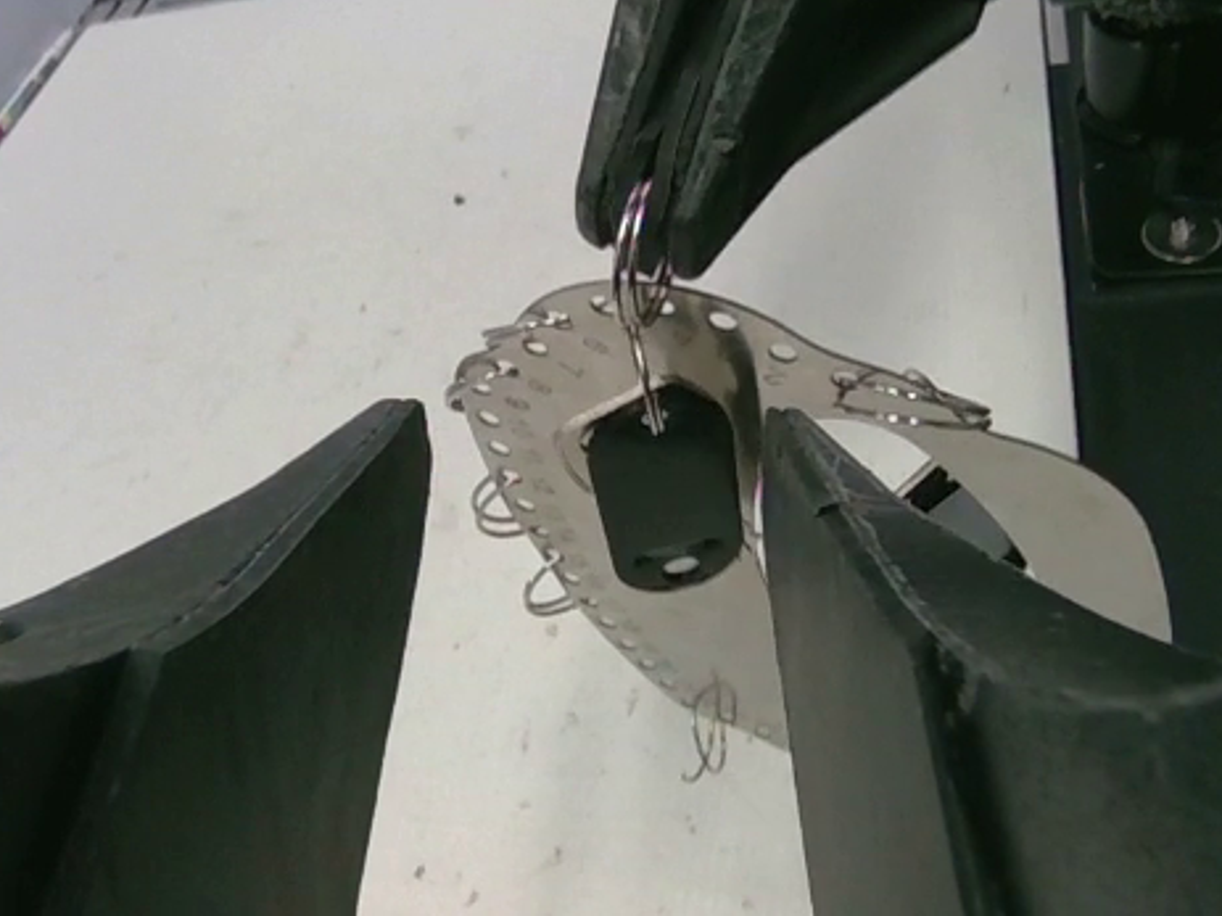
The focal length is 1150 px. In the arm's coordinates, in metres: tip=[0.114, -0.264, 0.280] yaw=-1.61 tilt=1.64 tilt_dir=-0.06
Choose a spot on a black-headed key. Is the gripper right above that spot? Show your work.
Black-headed key: at (666, 489)
Where the gripper would land: (611, 466)
Offset right in the image ≈ 0.007 m
Offset up in the image ≈ -0.002 m
Image right, in the arm's axes = (cos(yaw), sin(yaw)) = (cos(-1.61), sin(-1.61)) = (-0.039, -0.999)
Image up, in the arm's axes = (-sin(yaw), cos(yaw)) = (0.999, -0.039)
Move = offset right × image right + offset up × image up = 0.007 × (-0.039, -0.999) + (-0.002) × (0.999, -0.039) = (-0.002, -0.007) m
Target = tip + move = (0.114, -0.264) + (-0.002, -0.007) = (0.112, -0.271) m
Distance to move = √((-0.002)² + (-0.007)²) = 0.007 m
Lined up (within 0.02 m)? 0.007 < 0.02, so yes
